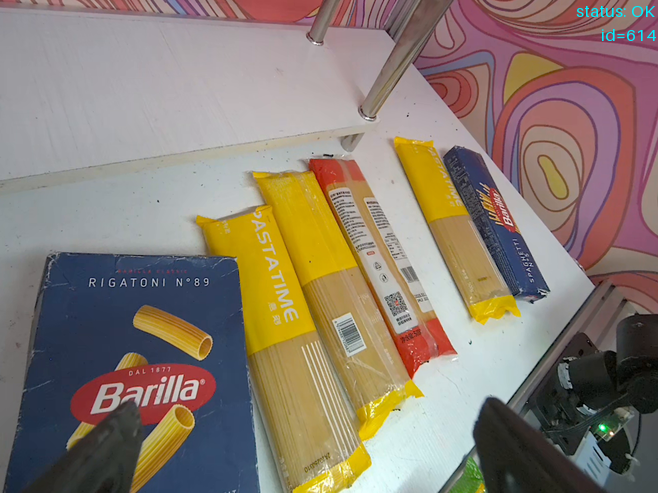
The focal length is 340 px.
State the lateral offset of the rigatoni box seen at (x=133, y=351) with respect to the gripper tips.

120 mm left

